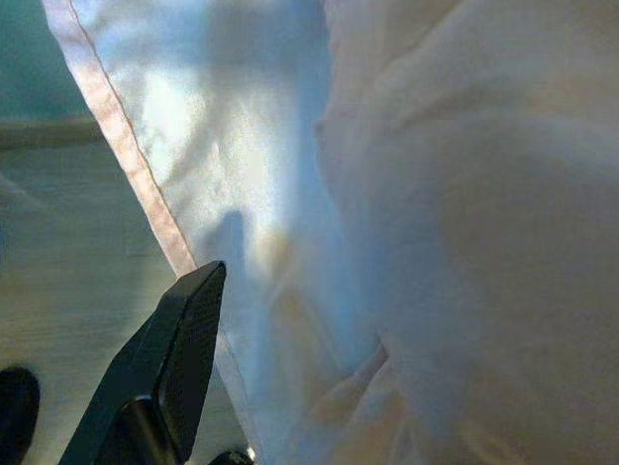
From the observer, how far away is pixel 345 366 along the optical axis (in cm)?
12.2

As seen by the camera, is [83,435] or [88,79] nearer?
[83,435]

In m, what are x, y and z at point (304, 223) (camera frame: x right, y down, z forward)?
(-0.002, -0.003, 0.145)

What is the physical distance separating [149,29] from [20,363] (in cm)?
52.3

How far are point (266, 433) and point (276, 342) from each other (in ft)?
0.090

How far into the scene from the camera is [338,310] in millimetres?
129

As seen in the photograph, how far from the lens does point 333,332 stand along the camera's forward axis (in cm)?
12.7

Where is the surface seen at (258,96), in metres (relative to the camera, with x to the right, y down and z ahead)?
(-0.019, -0.052, 0.153)

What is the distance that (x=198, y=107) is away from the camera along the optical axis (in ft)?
0.481

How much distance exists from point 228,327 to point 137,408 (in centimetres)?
7.1

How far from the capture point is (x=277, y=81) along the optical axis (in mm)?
154

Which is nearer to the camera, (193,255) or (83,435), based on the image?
(83,435)

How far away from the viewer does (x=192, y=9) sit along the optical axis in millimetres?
145

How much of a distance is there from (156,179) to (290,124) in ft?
0.175

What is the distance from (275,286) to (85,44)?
0.106m

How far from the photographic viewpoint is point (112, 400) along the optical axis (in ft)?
0.224

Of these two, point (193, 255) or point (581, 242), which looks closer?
point (581, 242)

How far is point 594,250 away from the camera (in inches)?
3.21

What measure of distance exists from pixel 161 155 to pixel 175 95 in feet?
0.076

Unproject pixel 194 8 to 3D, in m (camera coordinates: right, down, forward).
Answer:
(-0.042, -0.082, 0.145)

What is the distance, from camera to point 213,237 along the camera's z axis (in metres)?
0.143
